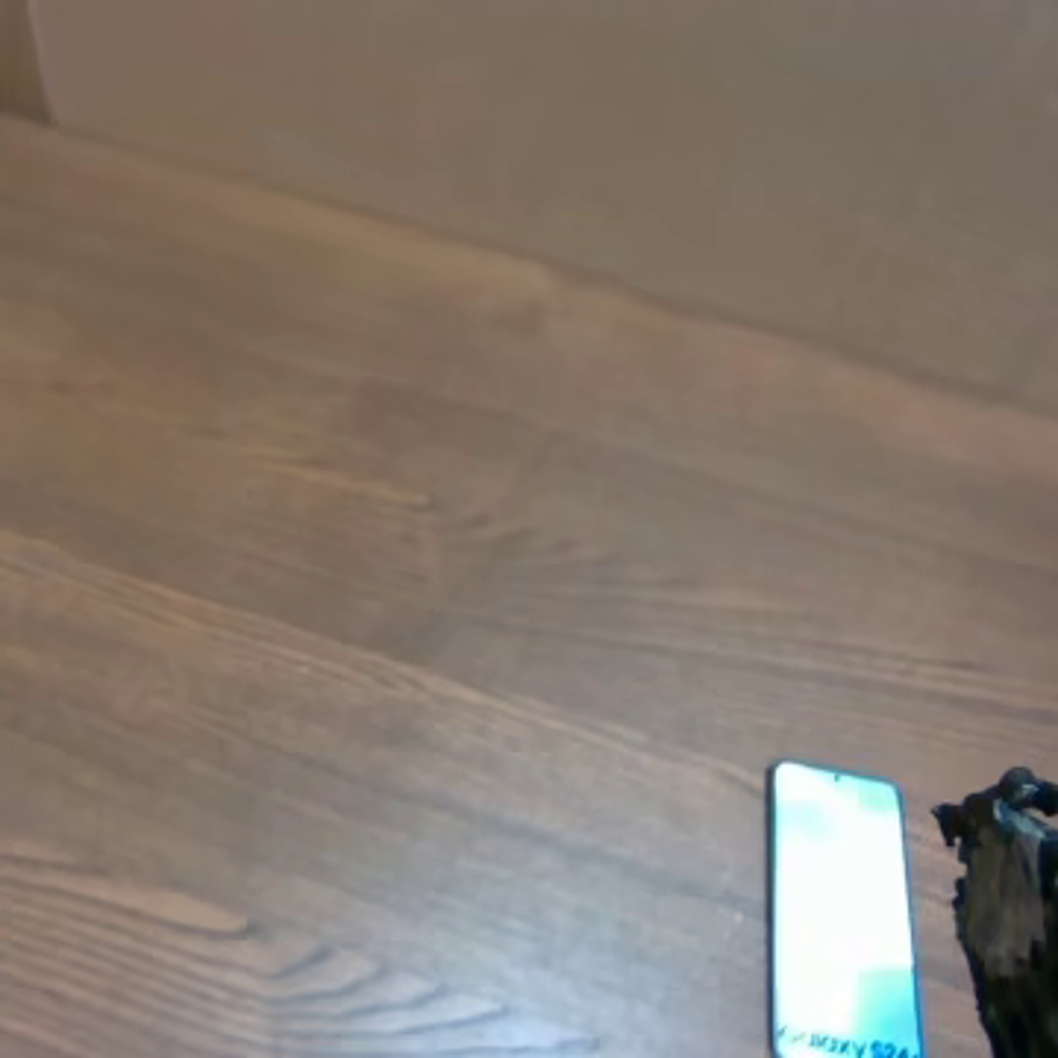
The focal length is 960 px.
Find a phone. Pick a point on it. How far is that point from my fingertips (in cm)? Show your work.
Where the fingertips would meet: at (428, 869), depth ≈ 9.5 cm
Phone: at (841, 968), depth ≈ 49.5 cm
Ahead = object depth − fingertip depth = 49.5 − 9.5 = 40.0 cm
Right of the fingertips ≈ 21.2 cm
Down from the fingertips ≈ 19.4 cm
Straight-line distance = √(ahead² + right² + down²) = √(40.0² + 21.2² + 19.4²) = 49.3 cm
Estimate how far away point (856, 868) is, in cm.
52.4
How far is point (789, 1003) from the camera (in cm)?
48.3
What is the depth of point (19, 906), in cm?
47.3
